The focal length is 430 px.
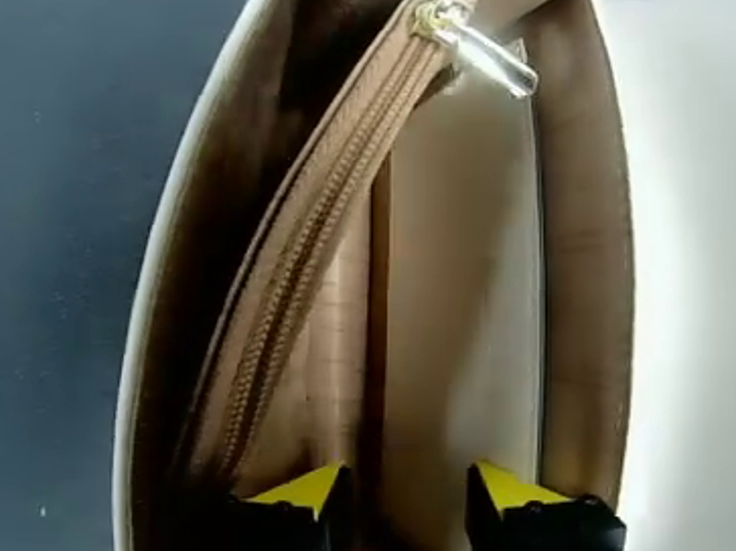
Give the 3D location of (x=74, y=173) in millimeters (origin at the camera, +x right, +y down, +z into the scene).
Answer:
(-117, -42, 137)

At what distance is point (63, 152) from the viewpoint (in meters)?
0.135

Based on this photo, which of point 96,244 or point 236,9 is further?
point 236,9

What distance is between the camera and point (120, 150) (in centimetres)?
14.5

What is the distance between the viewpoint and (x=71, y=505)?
0.126 metres

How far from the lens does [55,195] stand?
0.438 feet

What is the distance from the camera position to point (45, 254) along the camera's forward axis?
0.431 feet

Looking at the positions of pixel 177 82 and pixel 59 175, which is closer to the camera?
pixel 59 175

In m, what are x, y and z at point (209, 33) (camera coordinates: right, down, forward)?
(-0.072, -0.108, 0.159)

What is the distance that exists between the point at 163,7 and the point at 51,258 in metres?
0.118

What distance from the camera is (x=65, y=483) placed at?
0.126m

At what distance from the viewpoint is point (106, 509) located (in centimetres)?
13.2

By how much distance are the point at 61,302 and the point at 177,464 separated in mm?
106

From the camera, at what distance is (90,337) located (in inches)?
5.41

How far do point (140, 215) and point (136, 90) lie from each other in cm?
5.4

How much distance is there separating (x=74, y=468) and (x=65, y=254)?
84 millimetres

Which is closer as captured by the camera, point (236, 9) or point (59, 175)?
point (59, 175)
